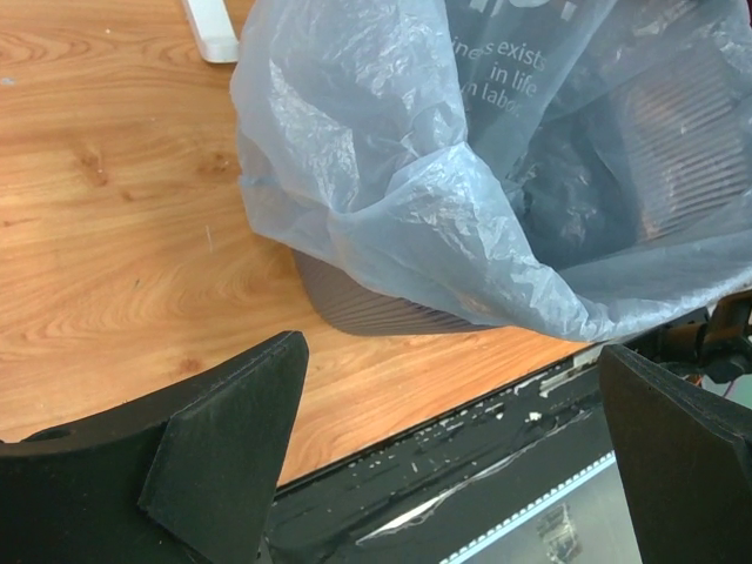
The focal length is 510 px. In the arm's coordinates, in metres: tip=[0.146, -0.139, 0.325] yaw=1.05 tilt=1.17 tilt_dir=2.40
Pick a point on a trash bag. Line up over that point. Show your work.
Trash bag: at (515, 153)
Spot straight below the gripper: (275, 387)
Error right in the picture ≈ 0.139 m
Error up in the picture ≈ 0.181 m
Picture right, in the arm's axes = (cos(yaw), sin(yaw)) = (cos(1.05), sin(1.05)) = (0.498, 0.867)
Picture up, in the arm's axes = (-sin(yaw), cos(yaw)) = (-0.867, 0.498)
Move = error right · picture right + error up · picture up = 0.139 · (0.498, 0.867) + 0.181 · (-0.867, 0.498) = (-0.088, 0.211) m
Target = tip + move = (0.146, -0.139) + (-0.088, 0.211) = (0.058, 0.072) m
Distance to move = √((-0.088)² + 0.211²) = 0.229 m
Lined up before moving (within 0.02 m)? 0.229 ≥ 0.02, so no
